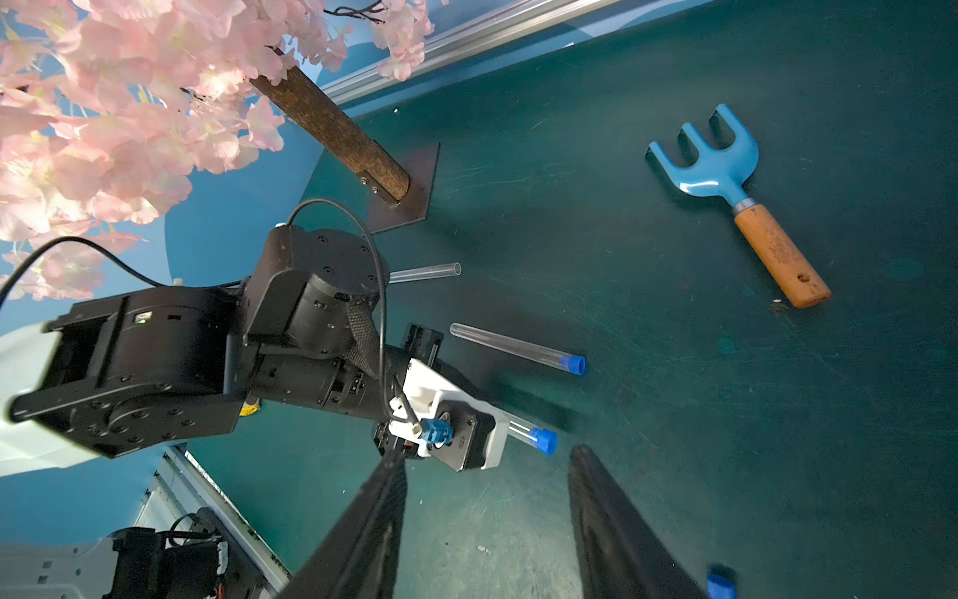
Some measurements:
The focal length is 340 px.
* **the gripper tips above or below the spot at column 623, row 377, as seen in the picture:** below
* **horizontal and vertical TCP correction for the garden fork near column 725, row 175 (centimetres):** 21.5 to the right and 3.2 up
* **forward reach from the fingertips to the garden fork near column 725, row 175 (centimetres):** 24.2
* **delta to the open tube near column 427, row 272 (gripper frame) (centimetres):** 7.5 to the left, 10.9 down and 35.6 forward
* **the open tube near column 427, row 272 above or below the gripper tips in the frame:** above
